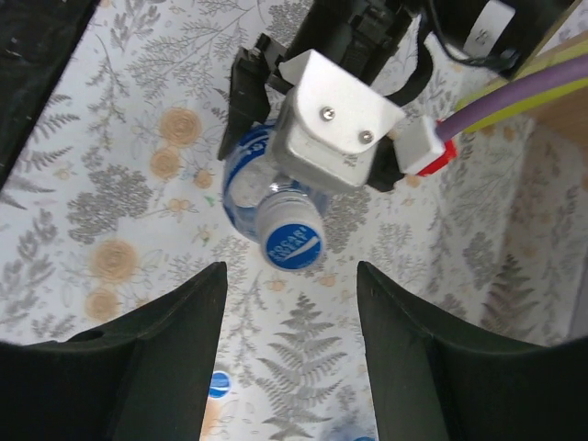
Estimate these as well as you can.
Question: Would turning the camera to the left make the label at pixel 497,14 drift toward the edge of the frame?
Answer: yes

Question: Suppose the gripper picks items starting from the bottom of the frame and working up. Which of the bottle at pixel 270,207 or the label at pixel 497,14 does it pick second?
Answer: the label

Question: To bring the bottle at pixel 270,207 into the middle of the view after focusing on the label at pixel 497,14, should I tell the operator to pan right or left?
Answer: left

